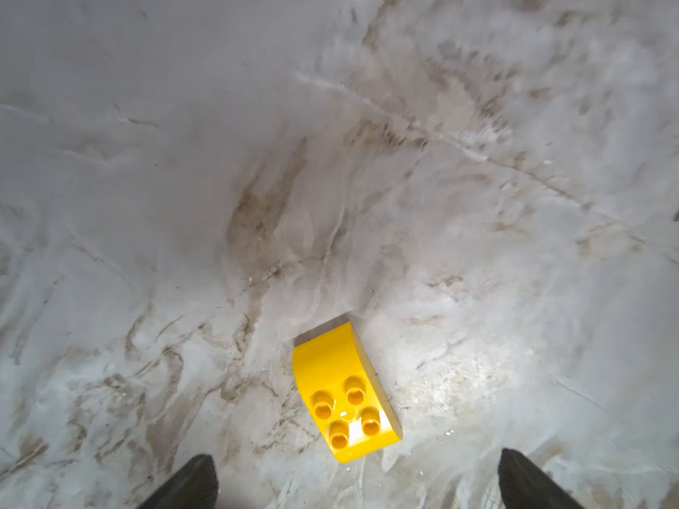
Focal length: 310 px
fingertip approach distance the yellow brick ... 4 cm
